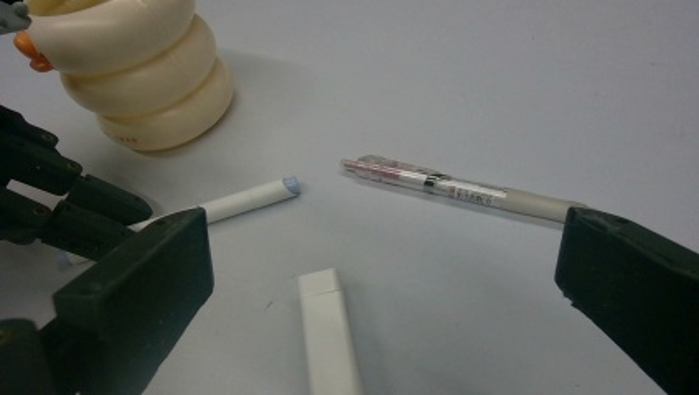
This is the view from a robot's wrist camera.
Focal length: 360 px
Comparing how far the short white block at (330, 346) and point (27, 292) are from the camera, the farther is point (27, 292).
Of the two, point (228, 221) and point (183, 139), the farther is point (183, 139).
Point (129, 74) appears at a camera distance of 21.0 cm.
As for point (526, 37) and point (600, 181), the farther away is point (526, 37).
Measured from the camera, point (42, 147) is 19.4 cm away.
